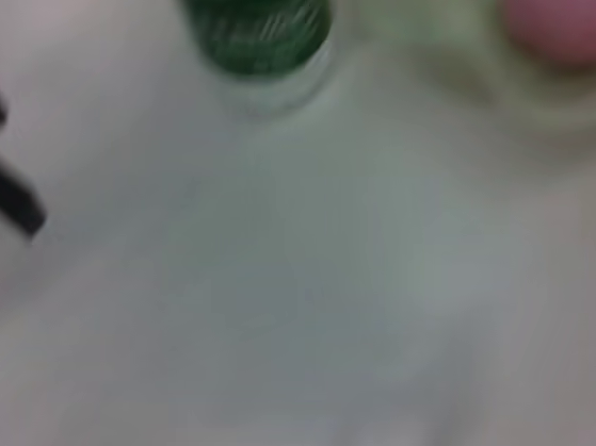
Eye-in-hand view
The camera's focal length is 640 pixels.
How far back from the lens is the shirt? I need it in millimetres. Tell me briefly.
This photo doesn't show any shirt.
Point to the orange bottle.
There isn't an orange bottle in this view.
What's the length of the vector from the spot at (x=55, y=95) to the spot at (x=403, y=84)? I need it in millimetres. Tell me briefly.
A string stretched from the spot at (x=55, y=95) to the spot at (x=403, y=84) would measure 159 millimetres.
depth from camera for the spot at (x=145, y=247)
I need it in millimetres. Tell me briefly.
From the lens, the spot at (x=145, y=247) is about 274 millimetres away.
